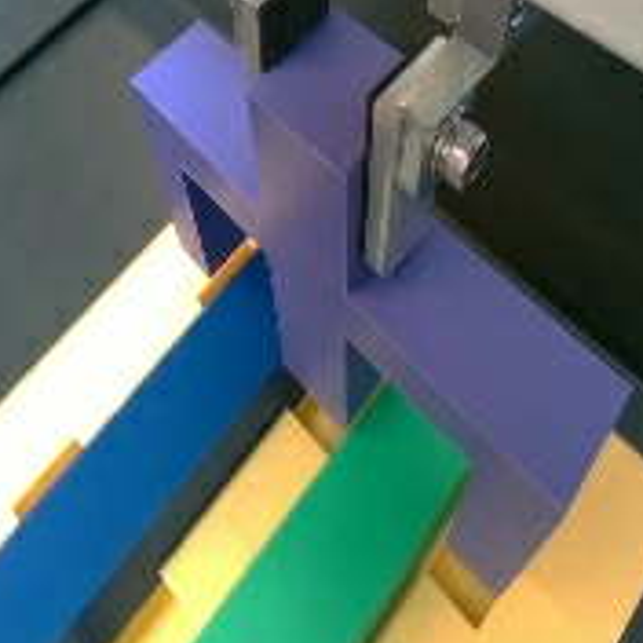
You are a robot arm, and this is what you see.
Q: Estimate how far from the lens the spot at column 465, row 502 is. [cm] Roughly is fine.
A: 17cm or so.
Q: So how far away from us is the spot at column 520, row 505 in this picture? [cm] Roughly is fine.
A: 14cm or so.
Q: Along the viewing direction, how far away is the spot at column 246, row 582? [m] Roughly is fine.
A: Roughly 0.19m from the viewpoint.
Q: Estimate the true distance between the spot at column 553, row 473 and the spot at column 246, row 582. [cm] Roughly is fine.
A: approx 10cm
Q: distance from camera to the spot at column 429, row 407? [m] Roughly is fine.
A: Roughly 0.15m.
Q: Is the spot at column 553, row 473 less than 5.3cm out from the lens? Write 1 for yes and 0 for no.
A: 0
